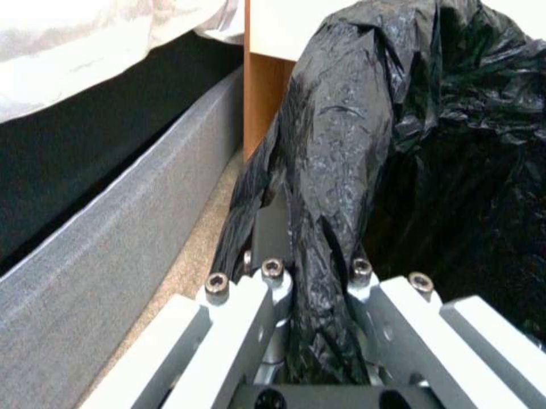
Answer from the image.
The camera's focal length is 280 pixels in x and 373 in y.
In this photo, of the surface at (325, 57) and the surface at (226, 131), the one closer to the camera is the surface at (325, 57).
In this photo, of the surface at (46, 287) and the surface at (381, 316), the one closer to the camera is the surface at (381, 316).
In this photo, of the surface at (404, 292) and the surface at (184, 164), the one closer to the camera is the surface at (404, 292).
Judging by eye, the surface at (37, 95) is 25.4 centimeters from the camera.
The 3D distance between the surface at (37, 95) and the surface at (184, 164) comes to 31.0 centimeters.
